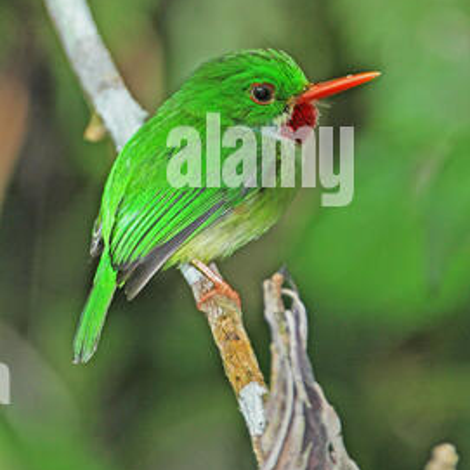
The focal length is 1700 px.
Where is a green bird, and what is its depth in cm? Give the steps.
Position in the image: (196, 208)
Edge pixels: (75, 361), (293, 63)
Span in the image = √((293 − 75)² + (361 − 63)²) = 369 px
Actual span ≈ 7.8 cm
Depth = focal length × actual span / span in the image = 1700 × 7.8 / 369 = 35.9 cm
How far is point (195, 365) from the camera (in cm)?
47.1
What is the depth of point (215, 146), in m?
0.364
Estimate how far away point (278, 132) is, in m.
0.367
